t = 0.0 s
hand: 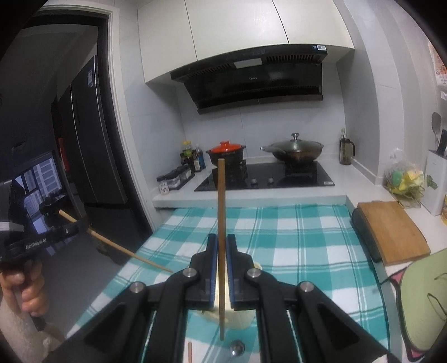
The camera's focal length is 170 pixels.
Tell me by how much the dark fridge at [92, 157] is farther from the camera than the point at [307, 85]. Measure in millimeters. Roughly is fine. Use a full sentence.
The range offset of the dark fridge at [92, 157] beyond the point at [307, 85] is 131 mm.

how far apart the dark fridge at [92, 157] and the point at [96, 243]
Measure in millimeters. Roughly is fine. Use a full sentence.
A string stretched from the dark fridge at [92, 157] to the point at [96, 243] would measure 1377 mm.

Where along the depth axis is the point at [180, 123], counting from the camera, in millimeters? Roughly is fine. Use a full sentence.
The point at [180, 123] is at a depth of 1262 mm.

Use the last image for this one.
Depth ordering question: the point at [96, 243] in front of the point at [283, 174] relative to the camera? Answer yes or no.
no

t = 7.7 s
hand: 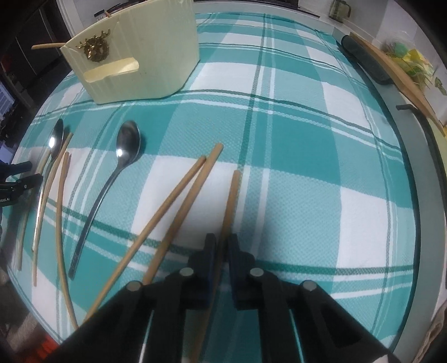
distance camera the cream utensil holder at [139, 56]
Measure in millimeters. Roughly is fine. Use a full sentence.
The cream utensil holder at [139, 56] is at a depth of 116 mm.

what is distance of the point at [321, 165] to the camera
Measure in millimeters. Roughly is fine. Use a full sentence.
The point at [321, 165] sits 141 mm from the camera.

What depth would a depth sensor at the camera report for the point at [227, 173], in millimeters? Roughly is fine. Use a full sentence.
The estimated depth of the point at [227, 173] from the camera is 142 mm.

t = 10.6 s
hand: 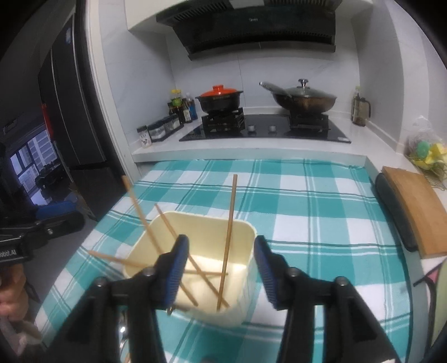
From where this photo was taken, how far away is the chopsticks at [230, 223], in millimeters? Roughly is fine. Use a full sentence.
The chopsticks at [230, 223] lie at roughly 229 mm from the camera.

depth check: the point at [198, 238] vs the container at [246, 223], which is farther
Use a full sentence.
Given the point at [198, 238] and the container at [246, 223], the farther one from the lens is the point at [198, 238].

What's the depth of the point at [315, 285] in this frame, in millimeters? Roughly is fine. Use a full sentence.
Looking through the camera, the point at [315, 285] is about 63 mm away.

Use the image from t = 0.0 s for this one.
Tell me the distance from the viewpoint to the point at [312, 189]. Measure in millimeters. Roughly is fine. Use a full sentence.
The point at [312, 189] sits 723 mm from the camera.

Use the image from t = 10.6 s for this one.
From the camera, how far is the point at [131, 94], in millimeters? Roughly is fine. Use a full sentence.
In camera coordinates, the point at [131, 94] has a depth of 696 mm.

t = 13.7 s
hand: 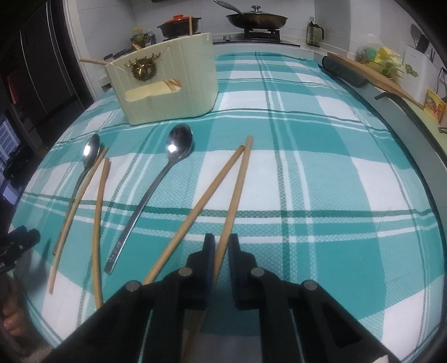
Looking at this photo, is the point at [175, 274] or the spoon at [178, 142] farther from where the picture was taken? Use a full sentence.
Between the point at [175, 274] and the spoon at [178, 142], the greater distance from the camera belongs to the spoon at [178, 142].

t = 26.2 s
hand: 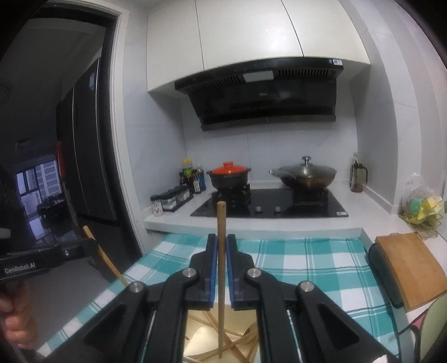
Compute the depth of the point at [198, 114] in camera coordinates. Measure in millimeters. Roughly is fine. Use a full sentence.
The point at [198, 114] is at a depth of 1007 mm.

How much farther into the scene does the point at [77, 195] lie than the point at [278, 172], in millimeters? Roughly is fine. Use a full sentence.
Along the optical axis, the point at [77, 195] lies beyond the point at [278, 172] by 454 mm.

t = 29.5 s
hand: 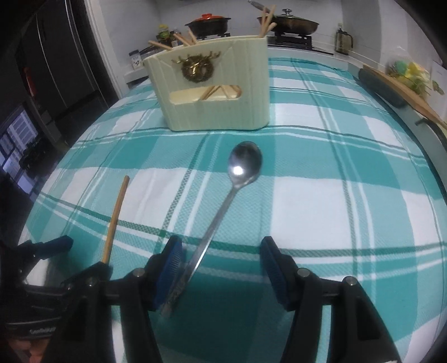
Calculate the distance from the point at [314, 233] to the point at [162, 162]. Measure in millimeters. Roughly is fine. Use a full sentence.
Measured point to point, the point at [314, 233] and the point at [162, 162] are 185 mm apart.

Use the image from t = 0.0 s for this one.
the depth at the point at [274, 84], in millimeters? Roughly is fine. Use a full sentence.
As far as I can tell, the point at [274, 84] is 858 mm from the camera.

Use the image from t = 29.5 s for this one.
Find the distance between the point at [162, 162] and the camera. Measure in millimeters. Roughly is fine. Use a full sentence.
Measured from the camera, the point at [162, 162] is 205 mm away.

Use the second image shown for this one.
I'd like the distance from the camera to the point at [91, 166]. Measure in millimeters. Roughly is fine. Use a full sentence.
In camera coordinates, the point at [91, 166] has a depth of 151 mm.

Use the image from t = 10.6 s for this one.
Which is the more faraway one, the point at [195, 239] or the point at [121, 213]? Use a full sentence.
Of the pair the point at [195, 239] and the point at [121, 213], the one farther out is the point at [121, 213].

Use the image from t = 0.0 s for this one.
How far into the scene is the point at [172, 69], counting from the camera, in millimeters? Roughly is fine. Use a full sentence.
The scene depth at the point at [172, 69] is 776 mm.

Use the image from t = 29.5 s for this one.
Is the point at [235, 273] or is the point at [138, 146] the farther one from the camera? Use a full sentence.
Given the point at [235, 273] and the point at [138, 146], the farther one from the lens is the point at [138, 146].

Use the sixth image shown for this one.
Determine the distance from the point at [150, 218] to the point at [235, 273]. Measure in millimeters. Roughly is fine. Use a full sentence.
The straight-line distance between the point at [150, 218] and the point at [235, 273] is 96 mm.

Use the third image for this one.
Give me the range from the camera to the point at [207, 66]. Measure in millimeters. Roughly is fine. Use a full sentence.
In camera coordinates, the point at [207, 66] has a depth of 897 mm.

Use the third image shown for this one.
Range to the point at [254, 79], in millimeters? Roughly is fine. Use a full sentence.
The scene depth at the point at [254, 79] is 876 mm.

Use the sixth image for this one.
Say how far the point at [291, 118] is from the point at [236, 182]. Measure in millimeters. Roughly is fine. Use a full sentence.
The point at [291, 118] and the point at [236, 182] sit about 150 mm from each other.

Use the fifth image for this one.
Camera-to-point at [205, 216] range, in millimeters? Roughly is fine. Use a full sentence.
The range from the camera to the point at [205, 216] is 814 mm.

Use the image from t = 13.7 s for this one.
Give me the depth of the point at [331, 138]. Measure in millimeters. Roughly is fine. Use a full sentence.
The distance from the camera to the point at [331, 138] comes out to 183 mm.

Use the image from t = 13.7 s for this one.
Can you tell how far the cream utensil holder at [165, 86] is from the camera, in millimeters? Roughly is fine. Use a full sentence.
The scene depth at the cream utensil holder at [165, 86] is 196 mm.

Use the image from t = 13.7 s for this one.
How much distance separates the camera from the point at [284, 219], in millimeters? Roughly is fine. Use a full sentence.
The point at [284, 219] appears at a camera distance of 132 mm.

